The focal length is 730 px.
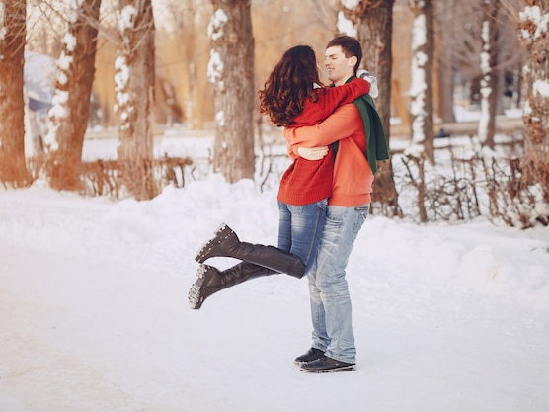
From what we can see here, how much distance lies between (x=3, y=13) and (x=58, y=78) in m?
2.67

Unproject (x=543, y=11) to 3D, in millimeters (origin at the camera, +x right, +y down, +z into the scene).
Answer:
(3063, -2214, 8261)

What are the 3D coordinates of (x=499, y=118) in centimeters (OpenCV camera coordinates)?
(1370, -536, 4426)

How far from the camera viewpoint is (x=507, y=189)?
836 centimetres

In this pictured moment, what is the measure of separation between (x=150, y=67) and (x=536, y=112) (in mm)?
8437

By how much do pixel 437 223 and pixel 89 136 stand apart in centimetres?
4250

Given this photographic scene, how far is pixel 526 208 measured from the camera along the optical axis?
27.1 ft

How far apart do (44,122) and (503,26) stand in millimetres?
18746

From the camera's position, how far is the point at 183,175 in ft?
39.9

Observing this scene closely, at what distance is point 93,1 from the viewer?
1577 cm

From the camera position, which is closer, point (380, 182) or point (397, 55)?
point (380, 182)

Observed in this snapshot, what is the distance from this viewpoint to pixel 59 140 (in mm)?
16317

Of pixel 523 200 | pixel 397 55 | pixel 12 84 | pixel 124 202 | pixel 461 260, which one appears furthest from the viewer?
pixel 397 55

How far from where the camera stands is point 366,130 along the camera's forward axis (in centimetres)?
424

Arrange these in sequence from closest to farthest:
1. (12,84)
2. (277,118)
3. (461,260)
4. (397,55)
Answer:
1. (277,118)
2. (461,260)
3. (12,84)
4. (397,55)

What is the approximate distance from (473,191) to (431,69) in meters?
12.0

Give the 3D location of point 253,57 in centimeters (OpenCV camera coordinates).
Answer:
(-35, -244, 1196)

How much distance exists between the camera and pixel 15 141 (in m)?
18.4

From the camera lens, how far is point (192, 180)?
14.3 meters

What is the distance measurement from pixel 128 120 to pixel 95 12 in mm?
3047

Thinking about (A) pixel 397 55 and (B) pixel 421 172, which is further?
(A) pixel 397 55

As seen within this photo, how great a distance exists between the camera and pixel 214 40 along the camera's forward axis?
11.6 metres

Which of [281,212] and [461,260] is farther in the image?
[461,260]
